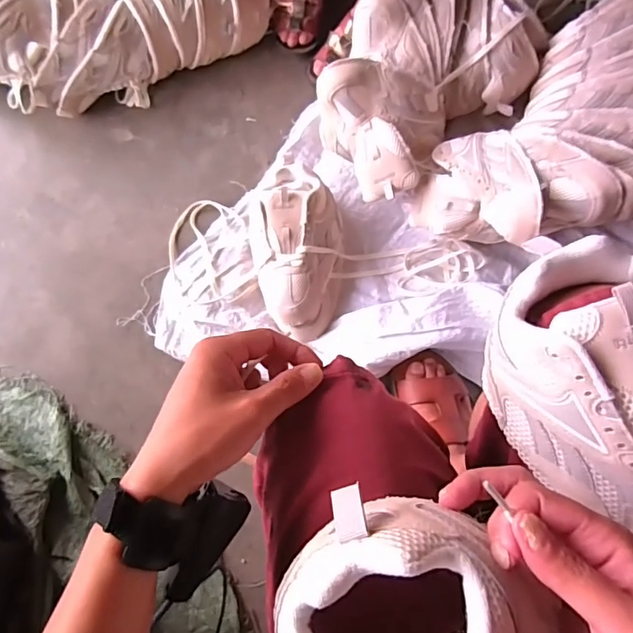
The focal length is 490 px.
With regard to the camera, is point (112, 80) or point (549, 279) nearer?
point (549, 279)

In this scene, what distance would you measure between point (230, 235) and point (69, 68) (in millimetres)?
377

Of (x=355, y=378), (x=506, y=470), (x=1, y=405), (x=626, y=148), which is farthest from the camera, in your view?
(x=1, y=405)

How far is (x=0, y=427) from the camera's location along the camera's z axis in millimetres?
795

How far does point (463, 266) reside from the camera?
0.811m

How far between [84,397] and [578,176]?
31.95 inches

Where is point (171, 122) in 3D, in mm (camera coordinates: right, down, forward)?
(-264, -354, 879)

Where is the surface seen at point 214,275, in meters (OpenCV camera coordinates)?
(-0.170, -0.068, 0.808)

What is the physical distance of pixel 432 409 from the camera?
2.394 ft

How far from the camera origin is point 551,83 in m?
0.741

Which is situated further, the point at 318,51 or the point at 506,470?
the point at 318,51

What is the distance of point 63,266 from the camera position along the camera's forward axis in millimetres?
849

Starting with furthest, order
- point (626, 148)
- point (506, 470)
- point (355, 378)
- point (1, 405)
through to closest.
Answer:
1. point (1, 405)
2. point (626, 148)
3. point (355, 378)
4. point (506, 470)

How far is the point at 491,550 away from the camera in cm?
25.2

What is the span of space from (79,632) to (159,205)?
733 mm

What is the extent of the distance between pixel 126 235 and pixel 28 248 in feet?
0.610

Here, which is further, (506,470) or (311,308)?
(311,308)

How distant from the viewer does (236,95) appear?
0.878m

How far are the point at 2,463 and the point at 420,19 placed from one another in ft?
3.050

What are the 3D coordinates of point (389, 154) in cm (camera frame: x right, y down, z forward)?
(10.1, -22.8, 70.3)

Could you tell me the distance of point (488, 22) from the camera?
28.69 inches

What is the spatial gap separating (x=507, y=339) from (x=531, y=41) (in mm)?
589

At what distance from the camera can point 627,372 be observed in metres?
0.305
